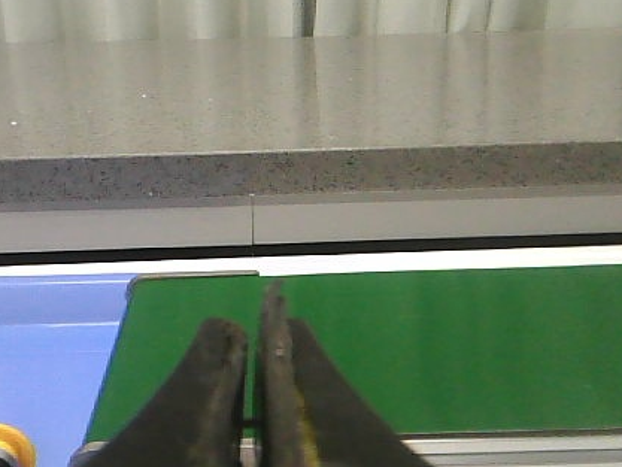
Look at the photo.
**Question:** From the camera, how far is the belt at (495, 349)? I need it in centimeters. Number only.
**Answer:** 37.7

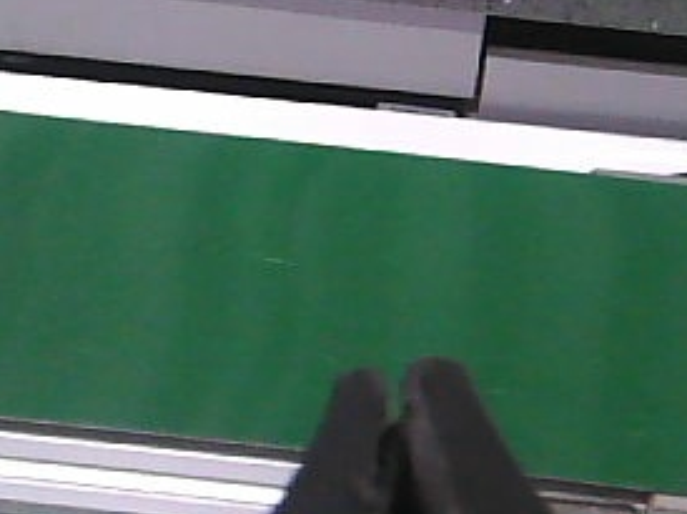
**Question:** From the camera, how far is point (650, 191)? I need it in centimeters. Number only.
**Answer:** 40.2

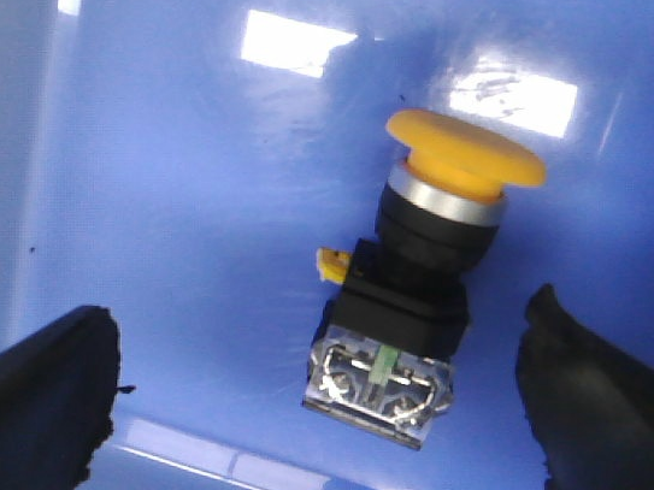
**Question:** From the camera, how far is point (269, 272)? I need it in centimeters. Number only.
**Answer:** 17.2

